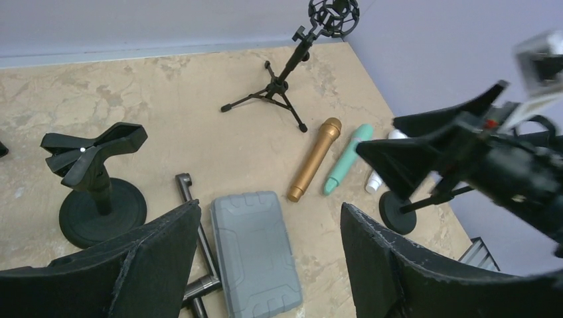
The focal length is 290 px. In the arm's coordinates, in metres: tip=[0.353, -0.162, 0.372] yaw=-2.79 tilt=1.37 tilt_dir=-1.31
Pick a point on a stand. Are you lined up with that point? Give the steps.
Stand: pixel (102, 212)
Going straight down, the gripper lands at: (180, 281)
Gap right in the image: about -0.124 m
Gap up in the image: about 0.077 m
Image right, in the arm's axes = (cos(yaw), sin(yaw)) = (cos(-2.79), sin(-2.79)) = (-0.939, -0.344)
Image up, in the arm's axes = (-sin(yaw), cos(yaw)) = (0.344, -0.939)
Move = gap right * image right + gap up * image up = -0.124 * (-0.939, -0.344) + 0.077 * (0.344, -0.939) = (0.143, -0.030) m
New position = tip + move = (0.353, -0.162) + (0.143, -0.030) = (0.496, -0.192) m
Distance to move = sqrt(0.143^2 + (-0.030)^2) = 0.146 m
Lined up (within 0.02 m)? 0.146 >= 0.02, so no
